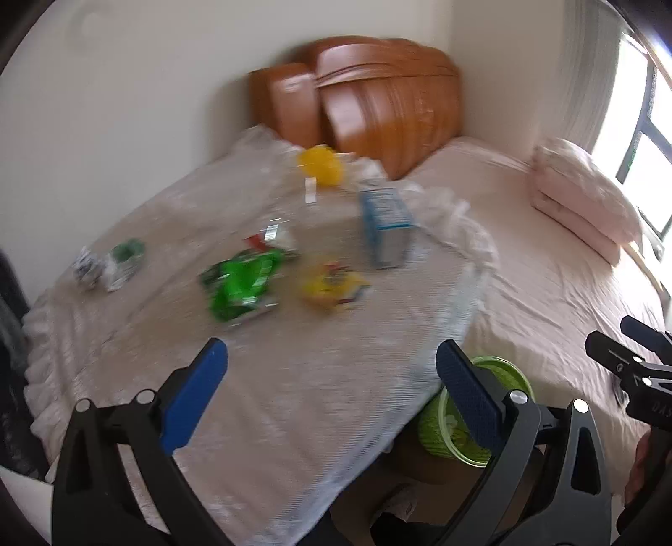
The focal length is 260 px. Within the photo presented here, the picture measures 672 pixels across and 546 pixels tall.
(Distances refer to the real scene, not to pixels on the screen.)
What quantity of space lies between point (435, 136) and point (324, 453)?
4.354 ft

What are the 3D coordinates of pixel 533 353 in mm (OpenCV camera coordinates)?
(546, 214, 518)

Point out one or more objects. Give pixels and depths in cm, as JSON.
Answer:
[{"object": "green wrapper", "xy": [242, 284], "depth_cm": 24.5}]

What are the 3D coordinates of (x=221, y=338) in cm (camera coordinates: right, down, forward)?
(-11.8, 6.9, 25.3)

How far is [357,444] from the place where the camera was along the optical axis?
192 mm

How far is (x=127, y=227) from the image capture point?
1.282 ft

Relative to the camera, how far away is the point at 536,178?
2.950ft

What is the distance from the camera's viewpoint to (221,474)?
0.540 feet

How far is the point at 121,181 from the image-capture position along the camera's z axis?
378 mm

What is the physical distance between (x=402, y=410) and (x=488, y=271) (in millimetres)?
234

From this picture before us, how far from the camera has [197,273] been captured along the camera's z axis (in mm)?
308

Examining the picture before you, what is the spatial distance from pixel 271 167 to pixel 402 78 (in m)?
0.709

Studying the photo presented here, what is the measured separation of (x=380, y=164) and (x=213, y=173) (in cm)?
55.3

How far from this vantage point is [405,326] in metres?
0.261

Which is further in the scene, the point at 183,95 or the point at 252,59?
the point at 252,59

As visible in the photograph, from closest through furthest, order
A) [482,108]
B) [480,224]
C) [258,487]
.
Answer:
1. [258,487]
2. [480,224]
3. [482,108]

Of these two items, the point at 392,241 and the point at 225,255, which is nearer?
the point at 392,241

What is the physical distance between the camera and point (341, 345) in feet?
0.816
